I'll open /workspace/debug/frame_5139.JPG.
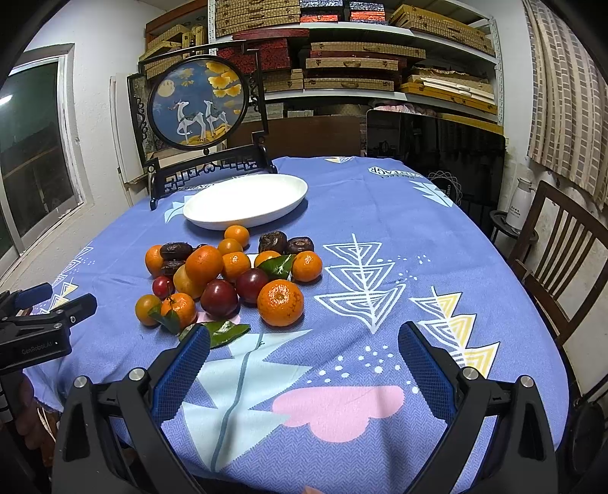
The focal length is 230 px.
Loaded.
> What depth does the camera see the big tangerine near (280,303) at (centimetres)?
About 21.1 cm.
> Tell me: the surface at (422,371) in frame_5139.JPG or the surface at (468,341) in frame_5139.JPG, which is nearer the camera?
The surface at (422,371) in frame_5139.JPG.
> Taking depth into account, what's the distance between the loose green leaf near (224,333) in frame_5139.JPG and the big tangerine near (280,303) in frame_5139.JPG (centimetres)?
About 6.8 cm.
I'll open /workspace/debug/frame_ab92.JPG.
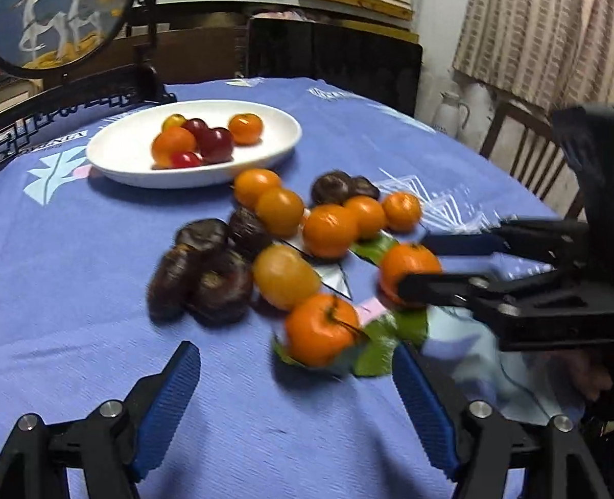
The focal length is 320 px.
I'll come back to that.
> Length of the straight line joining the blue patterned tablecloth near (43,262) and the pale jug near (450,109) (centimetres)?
About 163.4 cm.
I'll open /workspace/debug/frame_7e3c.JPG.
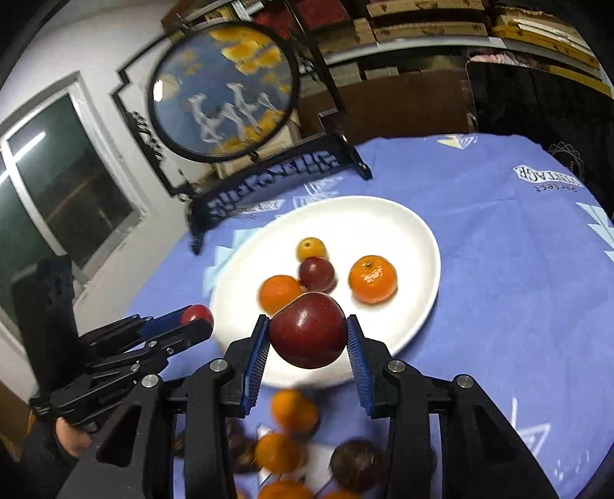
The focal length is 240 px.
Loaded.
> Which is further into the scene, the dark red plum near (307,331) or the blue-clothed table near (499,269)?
The blue-clothed table.
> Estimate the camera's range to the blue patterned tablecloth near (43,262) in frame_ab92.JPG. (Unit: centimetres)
About 18.9 cm.
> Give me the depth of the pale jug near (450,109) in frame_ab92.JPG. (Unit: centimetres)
About 133.2 cm.
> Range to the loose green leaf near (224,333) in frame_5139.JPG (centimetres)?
About 21.7 cm.
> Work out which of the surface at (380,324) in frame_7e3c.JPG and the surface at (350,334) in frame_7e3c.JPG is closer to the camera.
The surface at (350,334) in frame_7e3c.JPG.
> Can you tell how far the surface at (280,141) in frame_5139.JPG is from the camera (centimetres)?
About 129.4 cm.
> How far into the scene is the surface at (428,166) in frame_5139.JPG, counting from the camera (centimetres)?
About 117.6 cm.
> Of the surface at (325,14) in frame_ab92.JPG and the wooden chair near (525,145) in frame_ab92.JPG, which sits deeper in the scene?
The surface at (325,14) in frame_ab92.JPG.
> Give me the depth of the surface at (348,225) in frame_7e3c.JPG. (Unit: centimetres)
About 30.8 cm.
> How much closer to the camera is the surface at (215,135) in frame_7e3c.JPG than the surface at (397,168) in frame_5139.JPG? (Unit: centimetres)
26.9 cm.
